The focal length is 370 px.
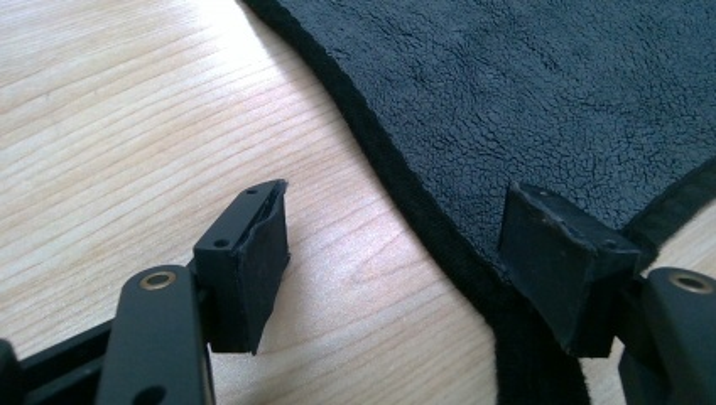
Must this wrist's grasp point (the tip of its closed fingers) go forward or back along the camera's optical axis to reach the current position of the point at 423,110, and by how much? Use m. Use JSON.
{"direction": "forward", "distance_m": 0.024}

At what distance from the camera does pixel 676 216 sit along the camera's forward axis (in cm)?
11.6

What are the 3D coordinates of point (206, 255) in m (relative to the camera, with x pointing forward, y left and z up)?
(0.066, 0.027, -0.010)

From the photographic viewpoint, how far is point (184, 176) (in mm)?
120

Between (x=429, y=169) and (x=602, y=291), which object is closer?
(x=602, y=291)

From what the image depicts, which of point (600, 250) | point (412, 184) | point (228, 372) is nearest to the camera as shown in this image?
point (600, 250)

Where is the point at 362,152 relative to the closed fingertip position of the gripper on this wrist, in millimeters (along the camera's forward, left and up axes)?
(15, 9, 19)

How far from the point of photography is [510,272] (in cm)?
8.9

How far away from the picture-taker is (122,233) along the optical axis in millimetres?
111

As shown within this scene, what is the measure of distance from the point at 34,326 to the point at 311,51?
127mm

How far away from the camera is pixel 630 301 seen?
0.062 m

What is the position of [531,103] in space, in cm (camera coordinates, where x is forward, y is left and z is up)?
(13.2, -6.2, 3.6)

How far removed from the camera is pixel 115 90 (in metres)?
0.137

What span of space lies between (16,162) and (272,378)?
11.3 centimetres

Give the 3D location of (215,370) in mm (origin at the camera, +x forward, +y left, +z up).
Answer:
(94, 37, -43)

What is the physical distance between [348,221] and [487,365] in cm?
5.5

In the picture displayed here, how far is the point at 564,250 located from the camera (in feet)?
0.232

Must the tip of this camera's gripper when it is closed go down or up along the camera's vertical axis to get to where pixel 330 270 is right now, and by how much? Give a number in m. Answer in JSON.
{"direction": "down", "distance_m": 0.018}

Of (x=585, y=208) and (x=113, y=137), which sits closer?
(x=585, y=208)

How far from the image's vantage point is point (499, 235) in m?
0.098

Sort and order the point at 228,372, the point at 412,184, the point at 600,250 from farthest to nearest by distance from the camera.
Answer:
the point at 412,184 > the point at 228,372 > the point at 600,250

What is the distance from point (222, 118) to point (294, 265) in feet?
0.205

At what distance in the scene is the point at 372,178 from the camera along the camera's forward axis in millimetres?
122

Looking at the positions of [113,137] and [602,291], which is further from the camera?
[113,137]

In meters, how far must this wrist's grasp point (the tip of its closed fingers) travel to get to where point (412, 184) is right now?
0.014

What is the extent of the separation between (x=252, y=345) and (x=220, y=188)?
63 mm

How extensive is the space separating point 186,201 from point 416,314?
79 mm
